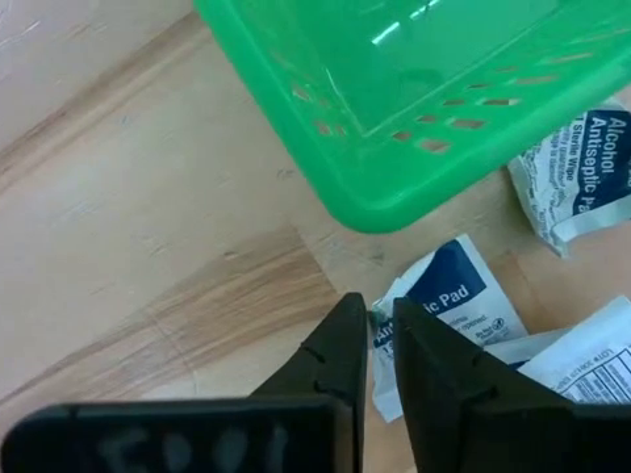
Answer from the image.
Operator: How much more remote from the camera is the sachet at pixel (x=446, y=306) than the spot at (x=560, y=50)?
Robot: 3.9 cm.
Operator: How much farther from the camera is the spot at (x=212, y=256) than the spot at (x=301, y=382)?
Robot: 6.0 cm.
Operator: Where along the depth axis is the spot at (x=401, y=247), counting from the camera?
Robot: 12.0 cm.
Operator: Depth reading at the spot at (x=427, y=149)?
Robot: 7.4 cm.
